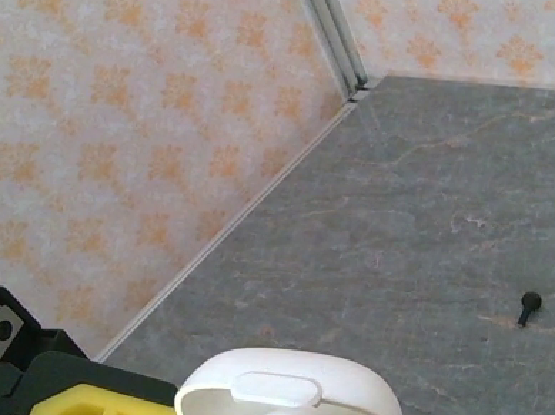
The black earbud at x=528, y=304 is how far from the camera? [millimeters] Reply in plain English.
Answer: The black earbud at x=528, y=304 is at a depth of 464 millimeters.
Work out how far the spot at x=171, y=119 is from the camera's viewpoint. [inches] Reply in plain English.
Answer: Seen from the camera, the spot at x=171, y=119 lies at a depth of 29.7 inches.
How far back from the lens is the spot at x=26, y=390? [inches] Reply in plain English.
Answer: The spot at x=26, y=390 sits 5.2 inches from the camera.
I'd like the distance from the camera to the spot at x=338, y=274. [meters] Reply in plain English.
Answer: The camera sees the spot at x=338, y=274 at a depth of 0.598 meters.
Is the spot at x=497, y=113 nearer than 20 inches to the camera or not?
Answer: no
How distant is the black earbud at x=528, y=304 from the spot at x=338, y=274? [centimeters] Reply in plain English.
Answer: distance from the spot at x=338, y=274 to the black earbud at x=528, y=304 is roughly 19.9 centimeters
